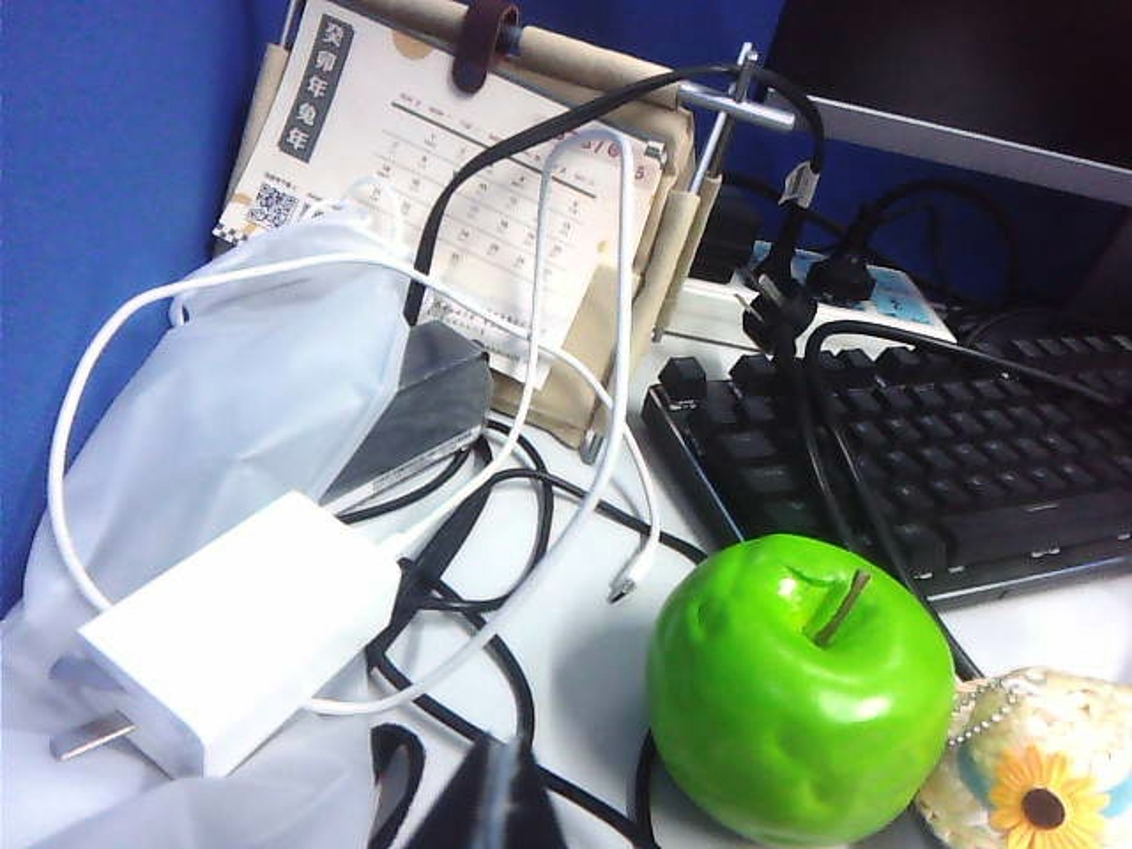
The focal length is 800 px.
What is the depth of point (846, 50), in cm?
35.9
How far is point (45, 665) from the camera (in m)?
0.204
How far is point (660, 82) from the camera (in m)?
0.308
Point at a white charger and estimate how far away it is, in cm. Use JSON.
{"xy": [232, 657], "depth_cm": 19.5}
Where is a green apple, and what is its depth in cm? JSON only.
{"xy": [796, 710], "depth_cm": 19.3}
